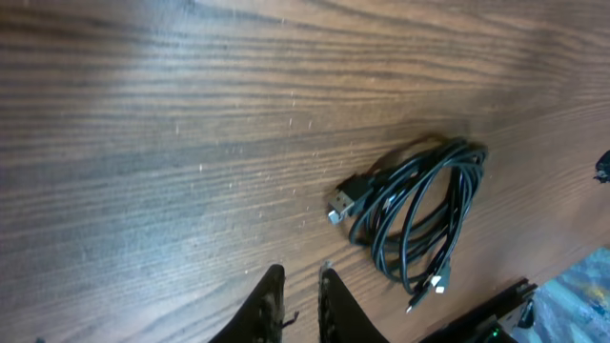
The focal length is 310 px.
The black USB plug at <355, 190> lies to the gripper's right.
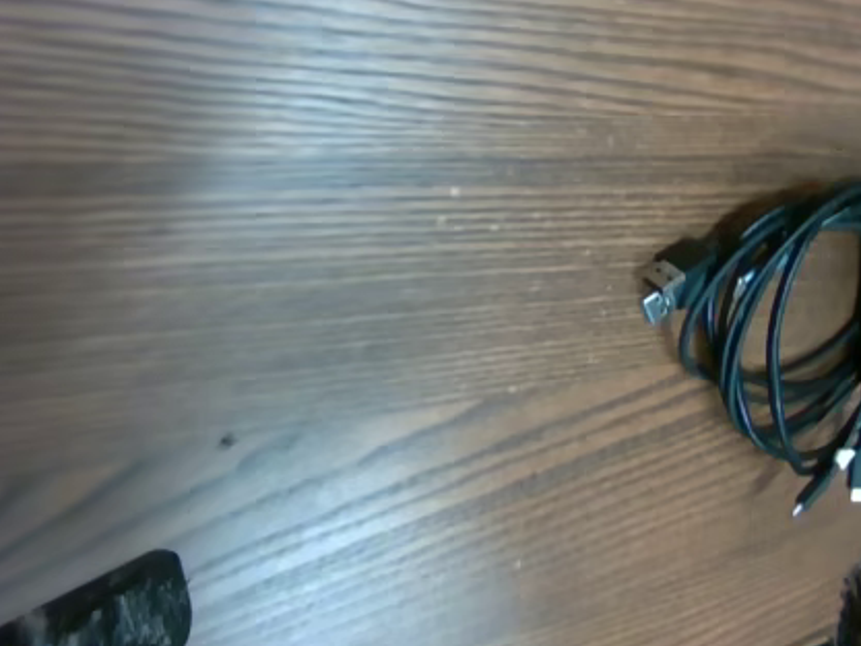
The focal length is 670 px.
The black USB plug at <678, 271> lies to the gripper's right.
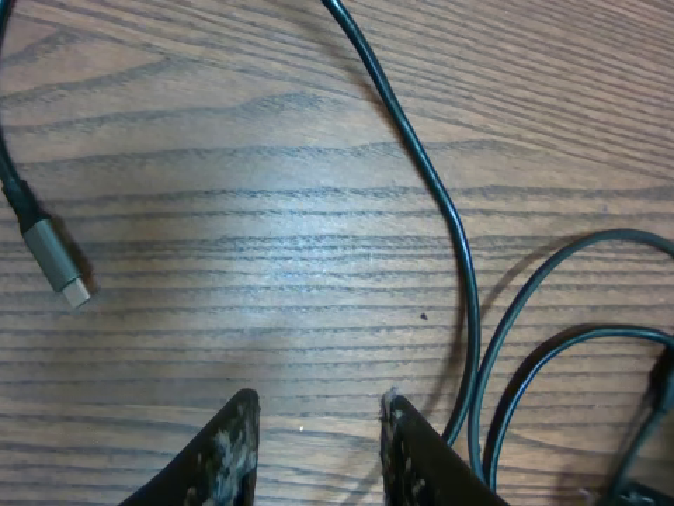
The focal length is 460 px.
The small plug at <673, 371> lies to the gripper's right.
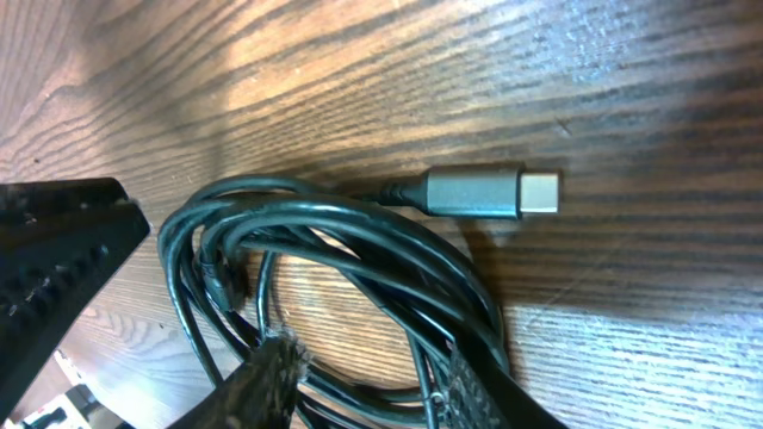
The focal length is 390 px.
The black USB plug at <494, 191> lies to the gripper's right.
